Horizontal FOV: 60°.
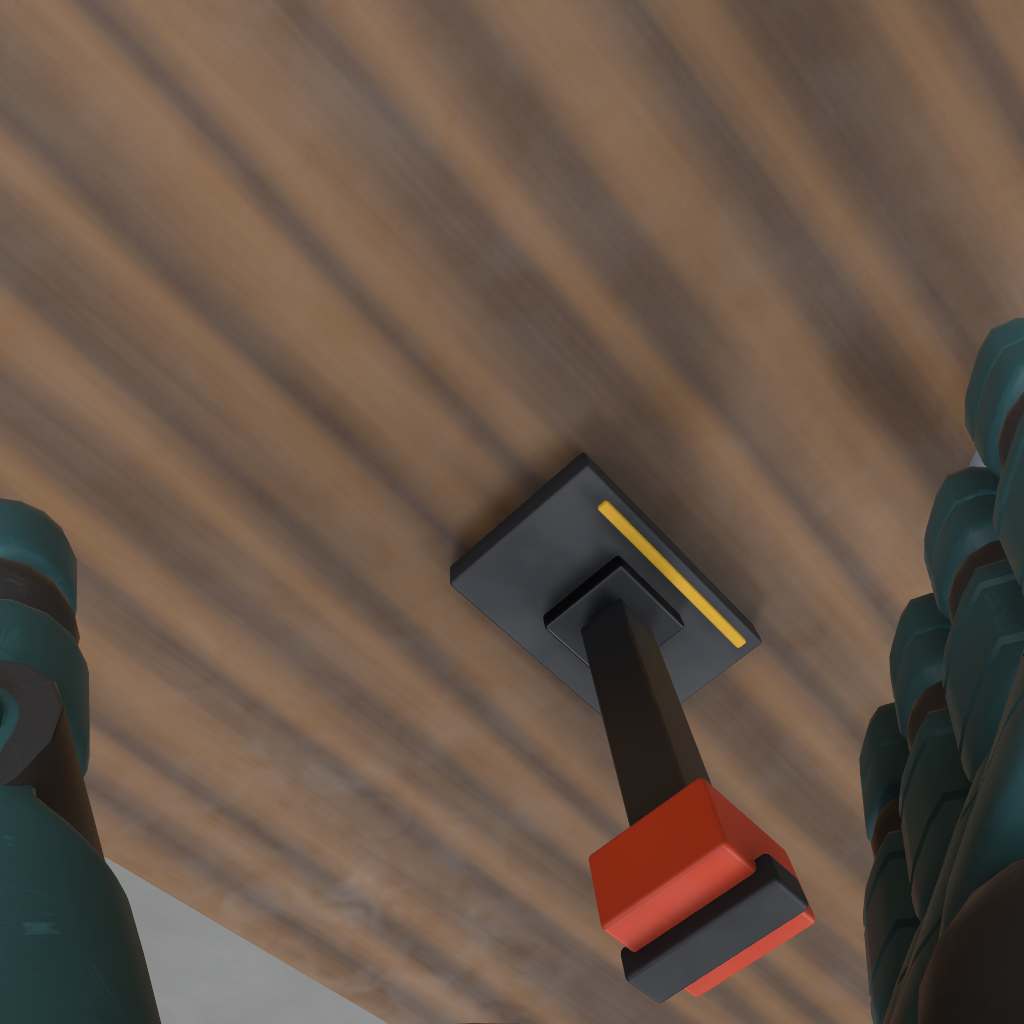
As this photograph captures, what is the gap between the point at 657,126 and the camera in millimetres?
361

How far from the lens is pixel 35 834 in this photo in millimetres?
96

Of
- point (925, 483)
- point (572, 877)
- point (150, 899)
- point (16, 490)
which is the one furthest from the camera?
point (150, 899)

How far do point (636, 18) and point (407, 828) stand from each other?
0.429m

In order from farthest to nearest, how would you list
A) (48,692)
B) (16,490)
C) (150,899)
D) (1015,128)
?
(150,899) > (16,490) > (1015,128) > (48,692)

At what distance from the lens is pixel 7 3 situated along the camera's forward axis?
1.073 ft

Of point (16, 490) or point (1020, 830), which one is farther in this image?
point (16, 490)

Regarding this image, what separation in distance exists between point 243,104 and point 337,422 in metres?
0.135

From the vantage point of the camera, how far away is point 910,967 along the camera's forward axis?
83 millimetres

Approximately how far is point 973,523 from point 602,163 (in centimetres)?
26.5

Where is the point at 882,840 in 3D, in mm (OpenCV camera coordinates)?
(71, 63, 169)

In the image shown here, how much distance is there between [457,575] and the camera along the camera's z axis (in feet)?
1.401

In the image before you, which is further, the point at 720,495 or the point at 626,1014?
the point at 626,1014

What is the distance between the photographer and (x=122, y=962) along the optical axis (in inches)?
3.55

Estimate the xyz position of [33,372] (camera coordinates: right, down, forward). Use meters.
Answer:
(-0.209, -0.061, 0.387)

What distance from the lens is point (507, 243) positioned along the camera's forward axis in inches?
14.84

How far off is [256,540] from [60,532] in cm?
26.3

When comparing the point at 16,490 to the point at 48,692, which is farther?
the point at 16,490

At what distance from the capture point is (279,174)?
0.359m

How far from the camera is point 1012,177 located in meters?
0.380

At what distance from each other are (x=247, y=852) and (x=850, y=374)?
0.422m

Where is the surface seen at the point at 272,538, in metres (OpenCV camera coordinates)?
(-0.116, 0.013, 0.430)

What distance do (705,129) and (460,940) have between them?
486 mm
